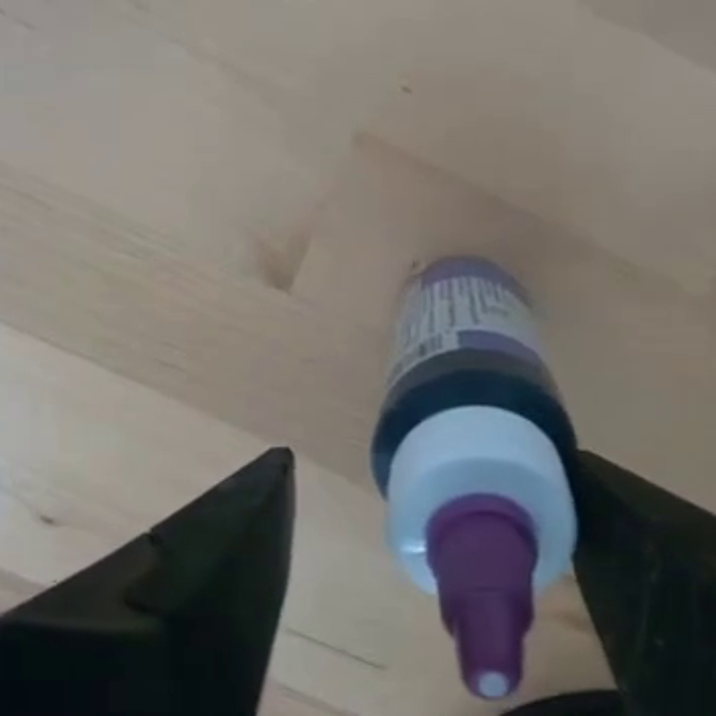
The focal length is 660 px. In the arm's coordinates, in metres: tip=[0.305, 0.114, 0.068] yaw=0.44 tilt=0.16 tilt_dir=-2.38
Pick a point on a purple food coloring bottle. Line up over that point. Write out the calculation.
Purple food coloring bottle: pixel (472, 405)
Spot straight below the gripper: (444, 478)
Gap right in the image: about 0.004 m
Gap up in the image: about 0.016 m
Image right, in the arm's axes = (cos(yaw), sin(yaw)) = (cos(0.44), sin(0.44)) = (0.905, 0.426)
Image up, in the arm's axes = (-sin(yaw), cos(yaw)) = (-0.426, 0.905)
Move = gap right * image right + gap up * image up = 0.004 * (0.905, 0.426) + 0.016 * (-0.426, 0.905) = (-0.003, 0.016) m
Goal = tip + move = (0.305, 0.114) + (-0.003, 0.016) = (0.302, 0.130) m
Length of the move = sqrt((-0.003)^2 + 0.016^2) = 0.016 m
Already lined up (within 0.02 m)? 0.016 < 0.02, so yes
